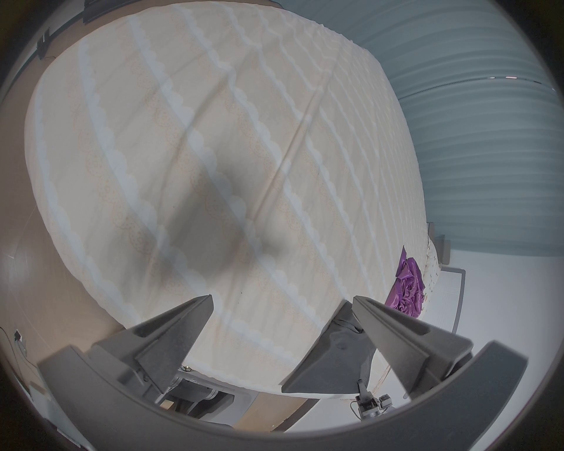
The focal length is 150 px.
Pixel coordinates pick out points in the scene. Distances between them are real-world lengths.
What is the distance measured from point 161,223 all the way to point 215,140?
0.093 m

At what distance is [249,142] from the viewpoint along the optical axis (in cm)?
15.1

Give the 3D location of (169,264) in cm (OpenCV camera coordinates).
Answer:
(-9.9, 3.4, 11.6)

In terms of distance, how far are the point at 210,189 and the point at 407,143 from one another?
102.7 centimetres

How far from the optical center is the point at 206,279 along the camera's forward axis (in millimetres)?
135

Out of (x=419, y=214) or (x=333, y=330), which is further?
(x=419, y=214)

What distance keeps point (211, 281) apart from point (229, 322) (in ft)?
0.181

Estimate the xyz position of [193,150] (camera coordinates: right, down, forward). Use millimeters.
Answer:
(-81, -70, 121)

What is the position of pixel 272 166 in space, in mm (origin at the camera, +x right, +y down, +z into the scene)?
(-10, -69, 169)

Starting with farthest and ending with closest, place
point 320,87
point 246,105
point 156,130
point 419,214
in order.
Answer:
point 419,214 → point 320,87 → point 246,105 → point 156,130

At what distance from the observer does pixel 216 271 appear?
140 millimetres

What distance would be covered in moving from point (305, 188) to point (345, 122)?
190 mm

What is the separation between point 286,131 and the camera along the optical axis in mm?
177

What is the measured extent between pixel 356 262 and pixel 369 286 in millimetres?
118

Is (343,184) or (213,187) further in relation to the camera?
(343,184)

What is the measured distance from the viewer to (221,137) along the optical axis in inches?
5.28

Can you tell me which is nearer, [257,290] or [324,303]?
[257,290]

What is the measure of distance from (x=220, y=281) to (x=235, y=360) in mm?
116

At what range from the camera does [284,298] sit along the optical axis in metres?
0.188

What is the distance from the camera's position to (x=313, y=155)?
20.7cm

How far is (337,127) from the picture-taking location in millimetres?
241

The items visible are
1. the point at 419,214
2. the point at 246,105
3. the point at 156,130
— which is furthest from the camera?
the point at 419,214

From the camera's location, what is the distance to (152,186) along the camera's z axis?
10.4 cm
